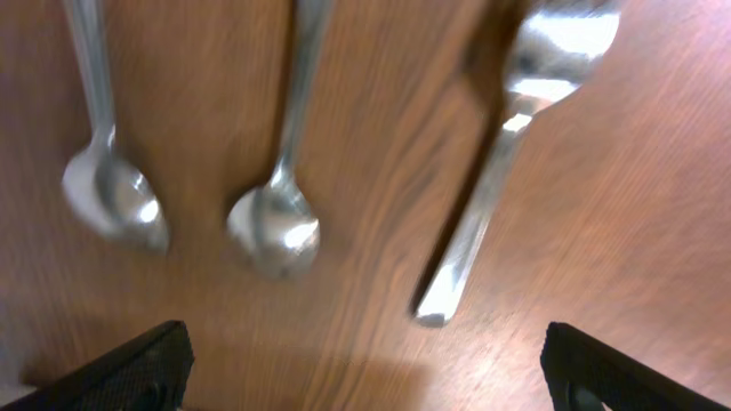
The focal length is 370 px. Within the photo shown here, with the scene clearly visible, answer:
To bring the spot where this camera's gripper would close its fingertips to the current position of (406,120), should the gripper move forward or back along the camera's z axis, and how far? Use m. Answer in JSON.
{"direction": "forward", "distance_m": 0.054}

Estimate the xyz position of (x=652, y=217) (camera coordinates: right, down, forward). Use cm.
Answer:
(12.9, 0.6, 16.3)

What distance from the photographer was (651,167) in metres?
0.151

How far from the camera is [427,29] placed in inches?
5.19

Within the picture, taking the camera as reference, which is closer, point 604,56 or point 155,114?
point 604,56

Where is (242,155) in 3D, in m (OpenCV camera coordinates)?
(-0.052, -0.021, 0.161)

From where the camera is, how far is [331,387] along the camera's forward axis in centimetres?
23.8

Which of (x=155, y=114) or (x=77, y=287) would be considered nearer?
(x=155, y=114)

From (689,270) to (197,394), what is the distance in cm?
29.7

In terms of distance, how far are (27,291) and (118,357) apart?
0.204 m

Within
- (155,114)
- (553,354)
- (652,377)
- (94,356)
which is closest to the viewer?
(652,377)

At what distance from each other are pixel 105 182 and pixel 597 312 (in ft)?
0.817

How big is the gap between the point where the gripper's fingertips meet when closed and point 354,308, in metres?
0.110

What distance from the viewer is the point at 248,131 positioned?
15.5 centimetres

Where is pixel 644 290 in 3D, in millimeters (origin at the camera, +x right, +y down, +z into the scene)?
(141, 43, 183)

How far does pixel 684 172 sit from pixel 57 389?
0.210 metres

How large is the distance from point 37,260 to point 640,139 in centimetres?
29.9

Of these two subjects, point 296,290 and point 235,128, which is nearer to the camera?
point 235,128

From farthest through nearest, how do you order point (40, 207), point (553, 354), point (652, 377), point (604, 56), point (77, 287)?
point (77, 287) > point (40, 207) > point (604, 56) > point (553, 354) > point (652, 377)

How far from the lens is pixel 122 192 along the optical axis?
0.169m

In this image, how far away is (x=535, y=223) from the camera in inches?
6.62

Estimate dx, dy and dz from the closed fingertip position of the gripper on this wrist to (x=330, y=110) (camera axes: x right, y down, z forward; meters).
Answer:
(-0.012, -0.073, 0.054)

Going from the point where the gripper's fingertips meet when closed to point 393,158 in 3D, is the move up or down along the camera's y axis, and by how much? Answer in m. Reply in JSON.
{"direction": "up", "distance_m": 0.054}

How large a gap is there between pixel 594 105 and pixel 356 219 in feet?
0.351

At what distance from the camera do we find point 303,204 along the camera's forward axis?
6.72 inches

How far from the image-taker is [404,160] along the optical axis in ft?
0.516

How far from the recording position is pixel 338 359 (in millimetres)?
224
